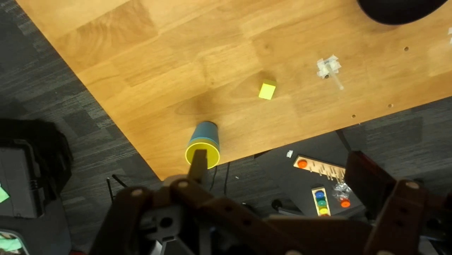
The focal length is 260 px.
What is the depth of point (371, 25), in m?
0.506
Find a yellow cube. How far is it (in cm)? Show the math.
Pixel: (269, 86)
Endpoints: (264, 98), (270, 80)
Size in the image = sqrt((270 - 264)^2 + (98 - 80)^2) = 19 px
Actual size: about 4.1 cm
Depth = focal length * actual size / size in the image = 260 * 4.1 / 19 = 56.1 cm
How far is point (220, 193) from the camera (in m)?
1.872
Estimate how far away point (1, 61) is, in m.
1.402
